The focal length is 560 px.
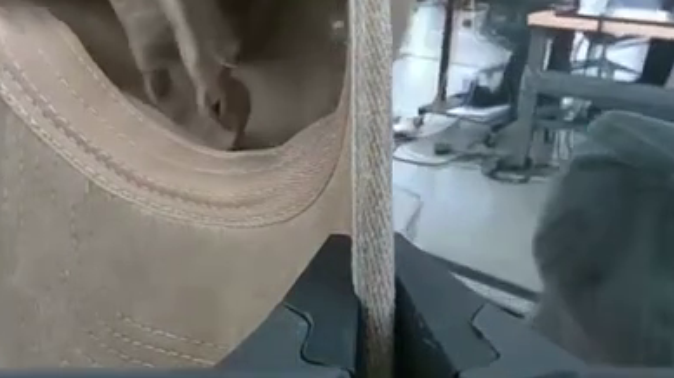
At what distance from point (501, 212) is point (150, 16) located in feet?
8.475

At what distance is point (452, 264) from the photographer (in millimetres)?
2194

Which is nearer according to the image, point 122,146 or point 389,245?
point 389,245

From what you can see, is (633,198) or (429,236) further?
(429,236)

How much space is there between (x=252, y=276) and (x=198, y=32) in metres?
0.075

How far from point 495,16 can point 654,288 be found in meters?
3.303

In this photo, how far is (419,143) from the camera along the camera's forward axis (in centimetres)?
342.7

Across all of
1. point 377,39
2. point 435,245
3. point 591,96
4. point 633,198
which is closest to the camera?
point 377,39

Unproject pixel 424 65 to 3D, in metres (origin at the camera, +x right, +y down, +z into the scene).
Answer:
(0.601, -0.859, 3.882)

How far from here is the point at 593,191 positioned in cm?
30.1

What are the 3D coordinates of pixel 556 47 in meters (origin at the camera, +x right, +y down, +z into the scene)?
(1.137, -0.736, 2.934)

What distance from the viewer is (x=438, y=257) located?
224.4 cm

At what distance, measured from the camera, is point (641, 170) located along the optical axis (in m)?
0.290

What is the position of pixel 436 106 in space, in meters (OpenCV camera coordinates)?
(0.642, -0.536, 3.659)

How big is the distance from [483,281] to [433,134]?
1.607 m

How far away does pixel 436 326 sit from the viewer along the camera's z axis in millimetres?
70

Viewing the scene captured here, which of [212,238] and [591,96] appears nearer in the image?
[212,238]

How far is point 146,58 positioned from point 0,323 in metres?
0.083

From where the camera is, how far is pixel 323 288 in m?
0.080

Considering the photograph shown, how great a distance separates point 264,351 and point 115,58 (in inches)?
5.25

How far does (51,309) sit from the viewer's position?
0.144m

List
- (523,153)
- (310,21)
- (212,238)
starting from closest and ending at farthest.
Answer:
1. (212,238)
2. (310,21)
3. (523,153)

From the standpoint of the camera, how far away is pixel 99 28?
16.6 cm
